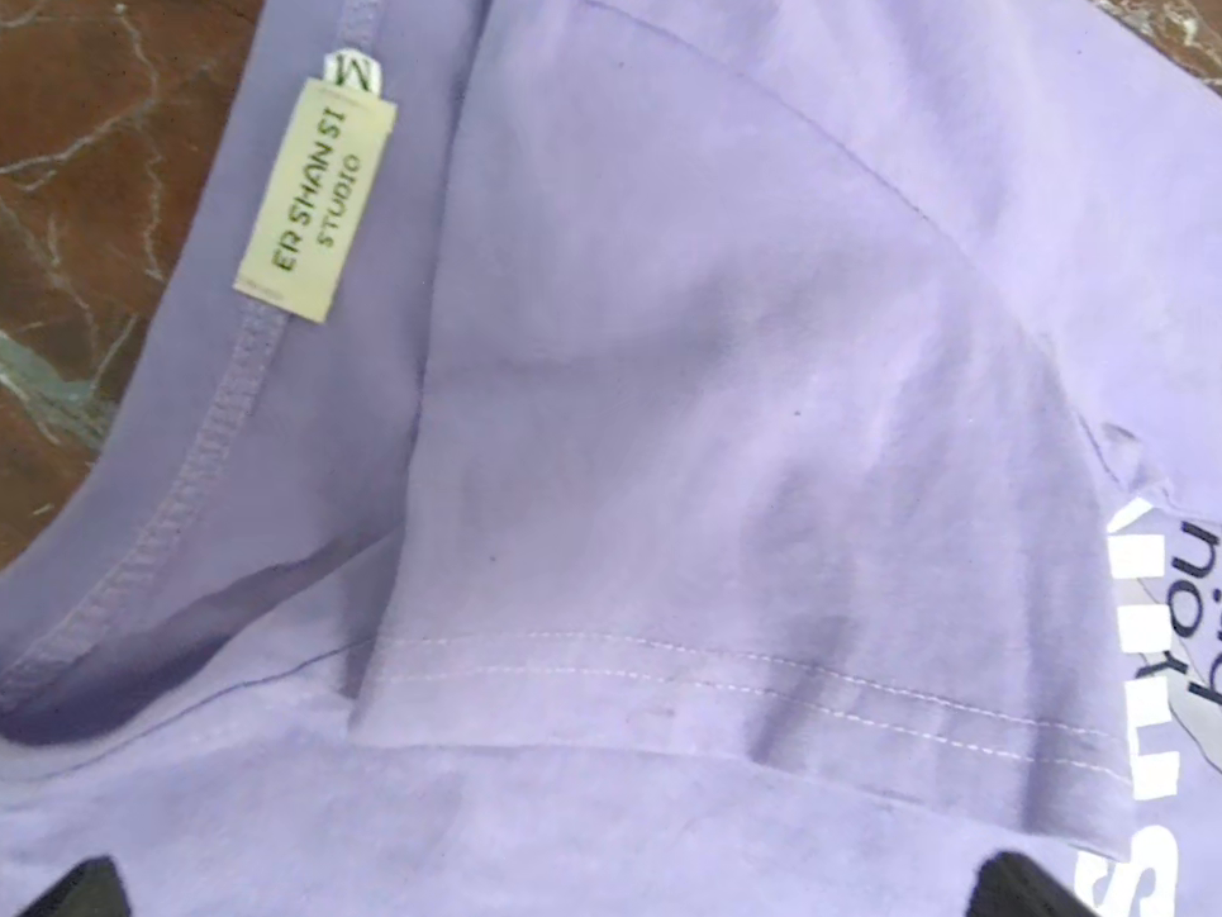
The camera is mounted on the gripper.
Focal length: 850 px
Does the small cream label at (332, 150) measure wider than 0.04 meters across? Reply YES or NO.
NO
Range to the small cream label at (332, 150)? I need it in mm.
The small cream label at (332, 150) sits about 153 millimeters away.
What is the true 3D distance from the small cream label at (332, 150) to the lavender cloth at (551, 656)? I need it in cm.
Looks like 9.6 centimeters.
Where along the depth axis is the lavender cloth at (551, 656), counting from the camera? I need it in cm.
16.3 centimeters from the camera.
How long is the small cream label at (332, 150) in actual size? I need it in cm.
Roughly 4.6 centimeters.
